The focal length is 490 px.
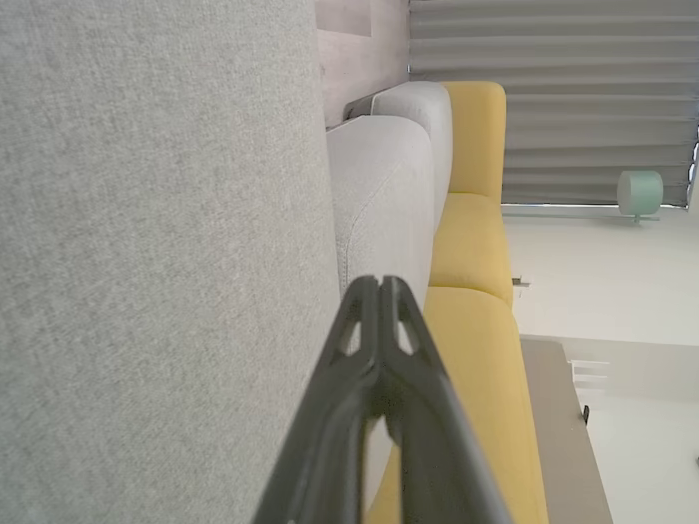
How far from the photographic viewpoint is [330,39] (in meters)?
1.56

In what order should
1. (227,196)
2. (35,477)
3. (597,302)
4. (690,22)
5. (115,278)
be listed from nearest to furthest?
(35,477)
(115,278)
(227,196)
(597,302)
(690,22)

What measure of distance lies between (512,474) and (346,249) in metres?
0.66

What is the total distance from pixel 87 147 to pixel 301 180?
0.575ft

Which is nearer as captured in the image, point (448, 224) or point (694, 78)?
point (448, 224)

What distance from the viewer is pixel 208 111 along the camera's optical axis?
20.2 cm

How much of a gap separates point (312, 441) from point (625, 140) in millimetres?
3837

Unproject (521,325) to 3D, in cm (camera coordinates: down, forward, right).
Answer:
(26.8, 203.2, 72.5)

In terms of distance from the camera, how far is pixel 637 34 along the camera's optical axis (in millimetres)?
3000

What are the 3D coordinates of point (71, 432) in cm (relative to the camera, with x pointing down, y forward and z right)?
(4.9, 14.2, -7.9)

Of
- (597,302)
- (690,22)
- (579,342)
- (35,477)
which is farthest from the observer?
(690,22)

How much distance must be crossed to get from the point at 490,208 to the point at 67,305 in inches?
101.13

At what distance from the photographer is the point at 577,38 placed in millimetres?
3089

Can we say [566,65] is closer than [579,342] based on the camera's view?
No

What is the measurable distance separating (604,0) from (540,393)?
2.68 meters

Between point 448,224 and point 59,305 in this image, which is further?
point 448,224

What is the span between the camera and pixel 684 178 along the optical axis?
10.794 ft

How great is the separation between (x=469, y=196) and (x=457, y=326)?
53.07 inches

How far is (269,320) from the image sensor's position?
26.2cm

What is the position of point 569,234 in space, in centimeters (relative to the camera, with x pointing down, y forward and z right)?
(-17.3, 298.1, 137.4)

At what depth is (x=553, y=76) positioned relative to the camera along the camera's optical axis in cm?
320.8

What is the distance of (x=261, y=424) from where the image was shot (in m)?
0.26

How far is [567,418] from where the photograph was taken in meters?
1.53
